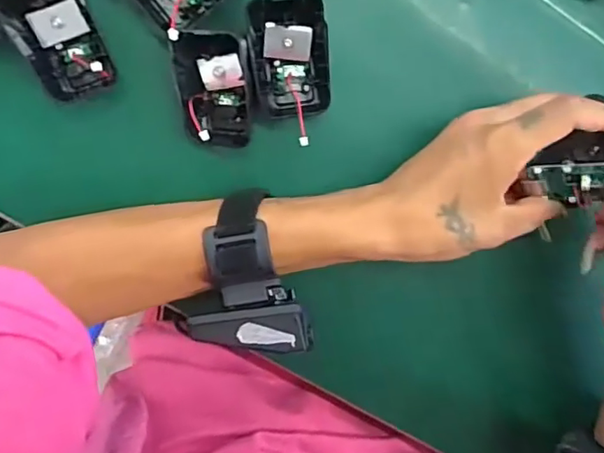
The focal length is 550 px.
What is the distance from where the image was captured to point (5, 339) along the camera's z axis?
267 mm

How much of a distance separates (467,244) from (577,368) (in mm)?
168

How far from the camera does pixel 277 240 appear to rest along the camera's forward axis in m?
0.302

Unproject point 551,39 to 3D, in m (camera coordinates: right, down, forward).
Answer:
(0.168, -0.126, 0.355)

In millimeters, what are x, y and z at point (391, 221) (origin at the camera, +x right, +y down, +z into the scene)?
(49, -3, 301)

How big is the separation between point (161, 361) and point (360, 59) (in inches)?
12.15

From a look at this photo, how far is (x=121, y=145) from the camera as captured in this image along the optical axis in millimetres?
356

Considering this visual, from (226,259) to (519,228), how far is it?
16.6 centimetres

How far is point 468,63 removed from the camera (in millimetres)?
348

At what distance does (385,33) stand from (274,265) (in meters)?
0.162

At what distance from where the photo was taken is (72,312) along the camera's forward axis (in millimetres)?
307

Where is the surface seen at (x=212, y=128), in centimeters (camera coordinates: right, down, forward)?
(-5.4, -6.0, 33.9)

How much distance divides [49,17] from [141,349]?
0.301 meters

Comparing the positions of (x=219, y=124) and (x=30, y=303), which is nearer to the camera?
(x=30, y=303)

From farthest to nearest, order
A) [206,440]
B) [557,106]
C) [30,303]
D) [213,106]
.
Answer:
[206,440], [213,106], [30,303], [557,106]

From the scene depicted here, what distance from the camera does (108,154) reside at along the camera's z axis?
35.7 centimetres

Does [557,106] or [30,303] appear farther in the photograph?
[30,303]

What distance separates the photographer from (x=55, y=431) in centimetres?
24.8

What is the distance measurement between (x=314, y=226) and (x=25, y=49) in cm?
19.0

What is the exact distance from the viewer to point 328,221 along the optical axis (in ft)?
0.994

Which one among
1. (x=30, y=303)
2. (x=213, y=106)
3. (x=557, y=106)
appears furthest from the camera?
(x=213, y=106)

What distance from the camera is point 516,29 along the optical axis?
1.155ft

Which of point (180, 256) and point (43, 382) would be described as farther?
point (180, 256)
